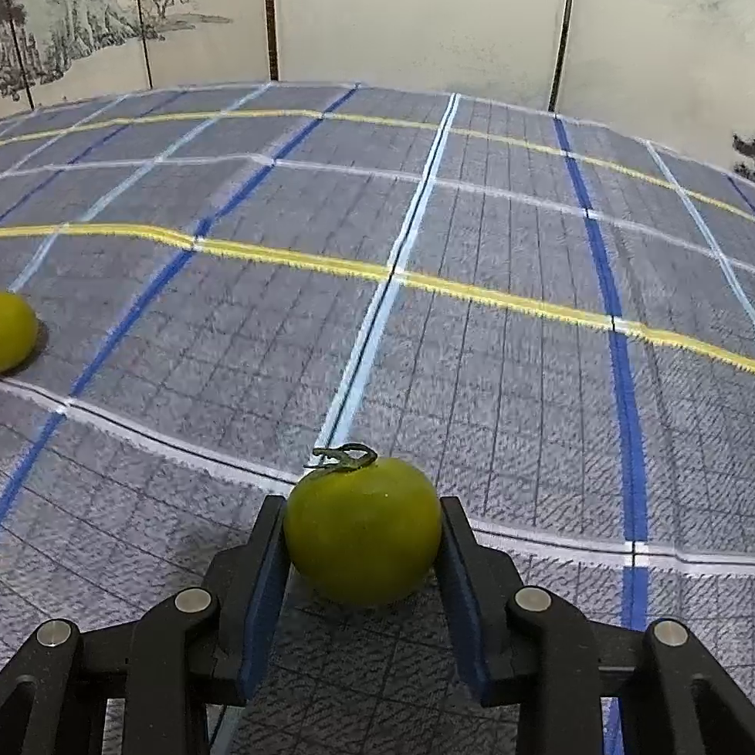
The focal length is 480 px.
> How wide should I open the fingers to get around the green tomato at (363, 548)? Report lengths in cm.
3.6 cm
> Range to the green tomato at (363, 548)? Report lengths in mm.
95 mm
